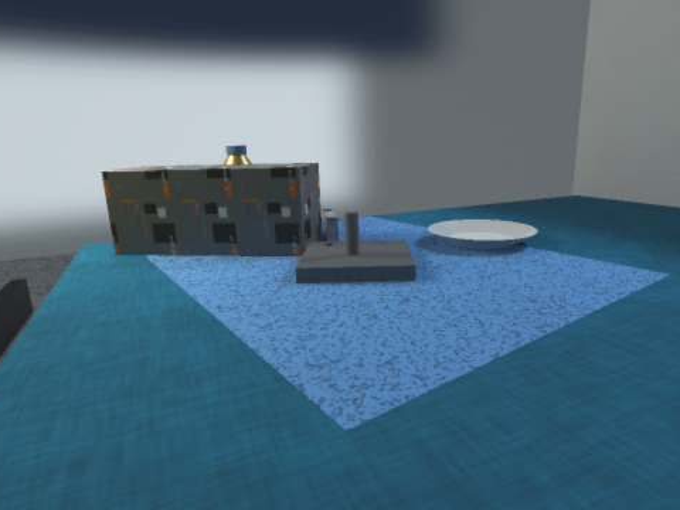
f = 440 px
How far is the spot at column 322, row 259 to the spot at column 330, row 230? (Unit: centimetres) 16
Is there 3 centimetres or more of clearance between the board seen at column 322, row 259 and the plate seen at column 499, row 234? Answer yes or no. Yes
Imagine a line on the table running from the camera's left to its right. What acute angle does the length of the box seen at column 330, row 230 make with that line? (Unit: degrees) 84
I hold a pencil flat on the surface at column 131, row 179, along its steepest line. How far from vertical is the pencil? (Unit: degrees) 0
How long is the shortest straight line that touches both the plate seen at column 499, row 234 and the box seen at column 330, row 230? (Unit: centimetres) 13
